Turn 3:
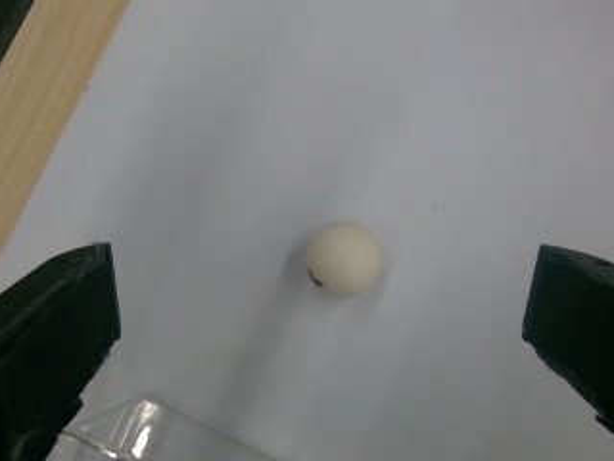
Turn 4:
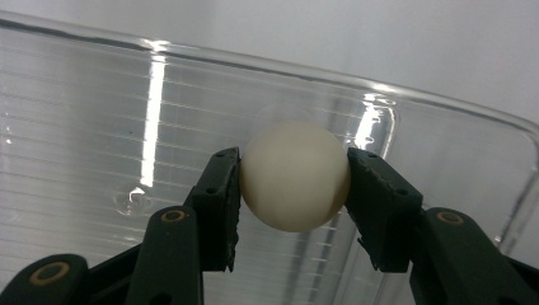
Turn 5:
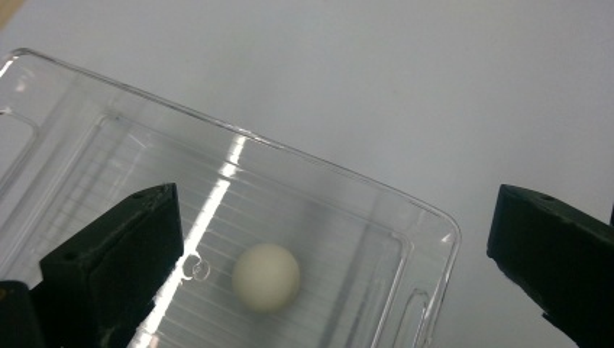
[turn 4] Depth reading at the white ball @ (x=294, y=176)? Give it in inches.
3.0
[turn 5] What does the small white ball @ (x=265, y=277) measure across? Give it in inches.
1.7
